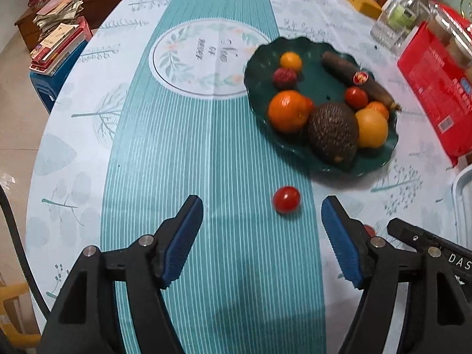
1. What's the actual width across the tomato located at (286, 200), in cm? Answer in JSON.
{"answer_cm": 3}
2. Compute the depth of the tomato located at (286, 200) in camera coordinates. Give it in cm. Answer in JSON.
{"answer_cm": 19}
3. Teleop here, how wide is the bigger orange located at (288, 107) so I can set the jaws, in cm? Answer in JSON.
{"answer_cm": 4}
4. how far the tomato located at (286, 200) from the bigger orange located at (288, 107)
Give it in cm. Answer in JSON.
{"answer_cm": 9}
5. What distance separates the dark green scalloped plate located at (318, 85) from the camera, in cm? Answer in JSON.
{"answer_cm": 30}
